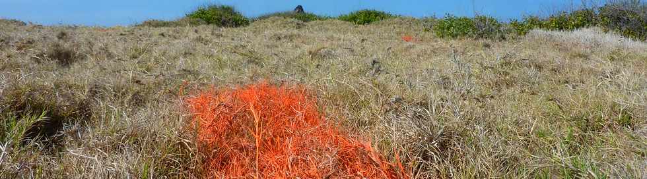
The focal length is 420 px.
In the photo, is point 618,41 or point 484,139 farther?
point 618,41

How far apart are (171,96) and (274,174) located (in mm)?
1698

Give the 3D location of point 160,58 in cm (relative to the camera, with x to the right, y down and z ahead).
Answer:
(-199, -38, 517)

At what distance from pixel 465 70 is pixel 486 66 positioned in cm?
45

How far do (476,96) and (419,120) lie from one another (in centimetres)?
93

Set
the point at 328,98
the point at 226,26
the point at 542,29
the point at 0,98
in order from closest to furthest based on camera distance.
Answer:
the point at 0,98 < the point at 328,98 < the point at 542,29 < the point at 226,26

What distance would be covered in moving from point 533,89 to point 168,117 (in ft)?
9.22

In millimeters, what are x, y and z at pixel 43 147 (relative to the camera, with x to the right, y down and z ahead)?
(-1253, 261, 1894)

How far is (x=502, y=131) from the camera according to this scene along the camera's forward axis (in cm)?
217

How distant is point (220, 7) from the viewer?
16203 millimetres

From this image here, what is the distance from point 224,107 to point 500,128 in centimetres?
154

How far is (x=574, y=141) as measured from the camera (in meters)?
2.13

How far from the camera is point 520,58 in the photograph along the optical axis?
188 inches

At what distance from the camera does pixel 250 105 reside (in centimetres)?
248

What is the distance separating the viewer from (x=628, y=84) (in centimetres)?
290

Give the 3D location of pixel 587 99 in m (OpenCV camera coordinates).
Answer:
(1.68, 0.07, 2.70)

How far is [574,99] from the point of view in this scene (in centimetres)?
278

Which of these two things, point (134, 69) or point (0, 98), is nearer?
point (0, 98)

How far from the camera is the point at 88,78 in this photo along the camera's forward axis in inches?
129

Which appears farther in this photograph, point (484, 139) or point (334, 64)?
point (334, 64)

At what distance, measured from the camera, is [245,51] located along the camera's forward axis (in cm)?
589

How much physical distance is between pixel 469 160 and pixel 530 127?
668mm

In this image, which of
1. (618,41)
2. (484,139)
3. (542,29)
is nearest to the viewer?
(484,139)
